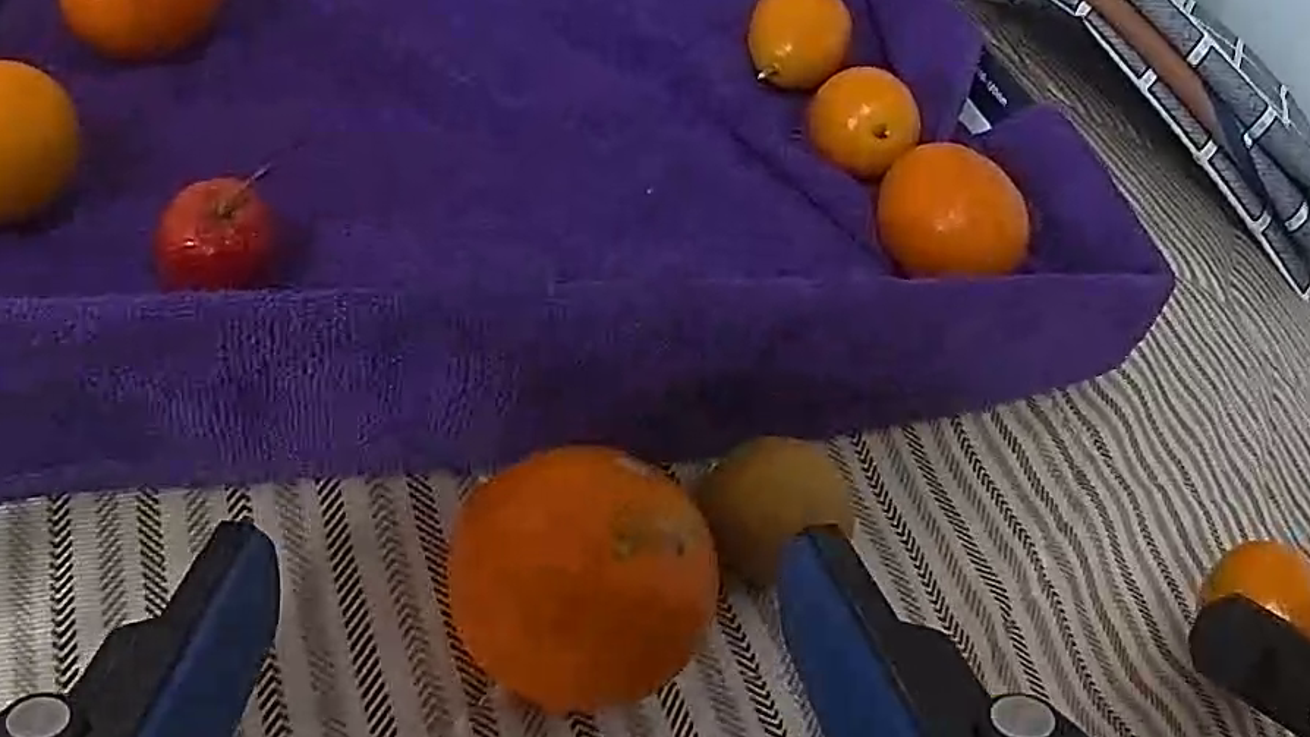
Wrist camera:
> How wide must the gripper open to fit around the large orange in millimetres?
Best guess: 40 millimetres.
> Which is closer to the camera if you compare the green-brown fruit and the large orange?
Going with the large orange.
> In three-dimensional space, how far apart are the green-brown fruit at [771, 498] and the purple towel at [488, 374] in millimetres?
approx 52 millimetres
